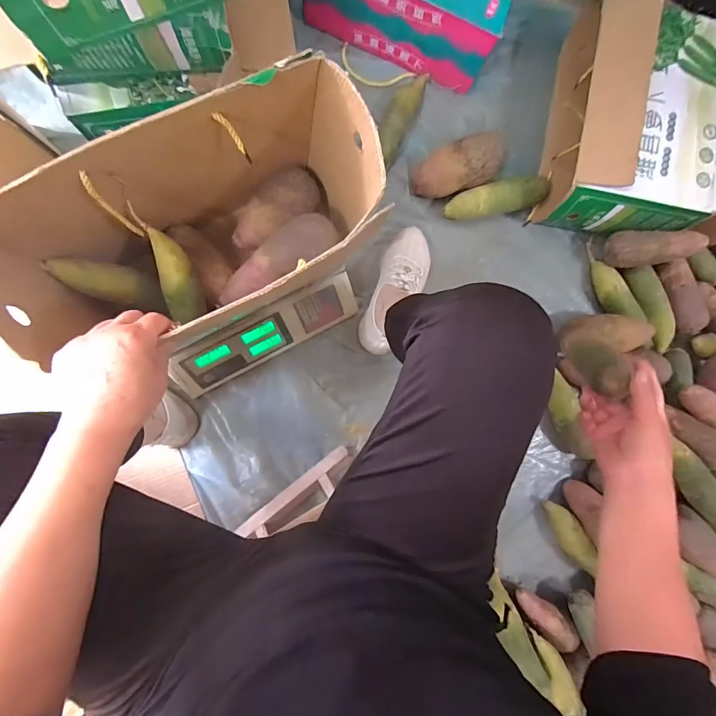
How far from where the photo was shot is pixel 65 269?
1.427ft

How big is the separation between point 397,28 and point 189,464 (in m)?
0.858

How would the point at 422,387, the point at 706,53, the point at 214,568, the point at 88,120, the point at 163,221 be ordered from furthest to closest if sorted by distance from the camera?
the point at 706,53, the point at 88,120, the point at 163,221, the point at 214,568, the point at 422,387

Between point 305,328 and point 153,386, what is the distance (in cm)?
37.4

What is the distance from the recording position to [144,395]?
31.5 centimetres

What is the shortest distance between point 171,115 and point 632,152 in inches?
27.92

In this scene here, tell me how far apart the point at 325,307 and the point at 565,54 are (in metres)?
0.709

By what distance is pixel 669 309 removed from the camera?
0.757 meters

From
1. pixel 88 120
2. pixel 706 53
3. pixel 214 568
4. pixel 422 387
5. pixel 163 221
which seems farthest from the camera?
pixel 706 53

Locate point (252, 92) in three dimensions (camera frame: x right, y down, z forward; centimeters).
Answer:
(-9.9, -25.0, 35.8)

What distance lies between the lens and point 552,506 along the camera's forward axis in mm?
772

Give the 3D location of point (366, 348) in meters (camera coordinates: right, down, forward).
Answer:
(0.016, -0.017, 0.706)

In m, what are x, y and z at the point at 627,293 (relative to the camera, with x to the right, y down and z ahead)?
(0.540, -0.129, 0.760)

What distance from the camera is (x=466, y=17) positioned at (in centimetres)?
61.3

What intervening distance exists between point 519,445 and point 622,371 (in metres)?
0.182

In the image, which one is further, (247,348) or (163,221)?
(247,348)

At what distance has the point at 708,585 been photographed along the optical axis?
73.8 cm

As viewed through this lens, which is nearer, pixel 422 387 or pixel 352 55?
pixel 422 387

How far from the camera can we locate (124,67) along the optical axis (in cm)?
51.0

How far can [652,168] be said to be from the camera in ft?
2.153

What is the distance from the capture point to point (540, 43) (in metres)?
0.765

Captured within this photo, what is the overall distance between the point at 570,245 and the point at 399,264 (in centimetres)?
40.4
